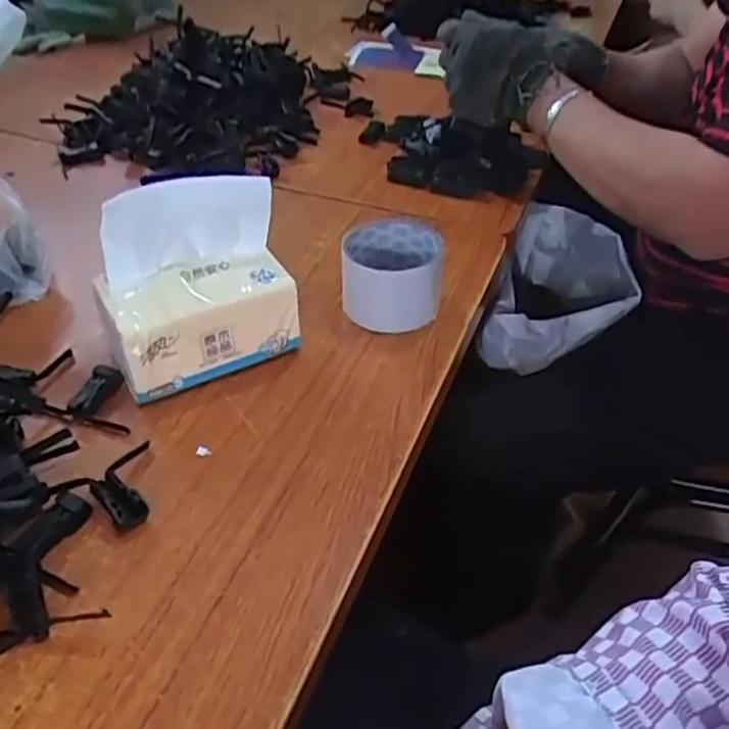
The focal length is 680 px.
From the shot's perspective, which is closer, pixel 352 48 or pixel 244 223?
pixel 244 223

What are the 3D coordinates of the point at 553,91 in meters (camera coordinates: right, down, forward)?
(0.183, -0.264, 0.657)

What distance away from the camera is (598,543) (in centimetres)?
90.3

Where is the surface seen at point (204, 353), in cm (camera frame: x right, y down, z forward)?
(-11.7, -0.8, 50.0)

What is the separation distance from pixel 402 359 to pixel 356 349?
0.039m

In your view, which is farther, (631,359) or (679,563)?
(679,563)

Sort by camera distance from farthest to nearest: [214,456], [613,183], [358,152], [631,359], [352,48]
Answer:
[352,48]
[358,152]
[631,359]
[613,183]
[214,456]

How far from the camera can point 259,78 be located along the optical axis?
87.2cm

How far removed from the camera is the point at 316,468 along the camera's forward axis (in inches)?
18.28

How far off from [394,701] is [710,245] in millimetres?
441

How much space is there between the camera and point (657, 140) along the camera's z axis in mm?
573

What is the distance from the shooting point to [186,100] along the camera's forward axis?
0.811 m

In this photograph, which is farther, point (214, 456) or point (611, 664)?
point (214, 456)

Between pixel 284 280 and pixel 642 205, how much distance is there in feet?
1.048

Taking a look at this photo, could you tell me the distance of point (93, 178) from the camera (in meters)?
0.783

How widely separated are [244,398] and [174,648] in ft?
0.628

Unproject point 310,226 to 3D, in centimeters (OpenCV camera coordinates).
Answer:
(-5.6, -14.3, 70.6)

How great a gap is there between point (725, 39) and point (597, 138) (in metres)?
0.234

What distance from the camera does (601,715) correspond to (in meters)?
0.306

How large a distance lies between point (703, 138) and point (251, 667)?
519 mm

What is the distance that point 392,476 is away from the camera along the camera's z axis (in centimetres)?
45.9

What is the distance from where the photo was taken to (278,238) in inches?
26.04

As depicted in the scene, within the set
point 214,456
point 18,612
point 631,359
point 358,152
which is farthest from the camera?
point 358,152
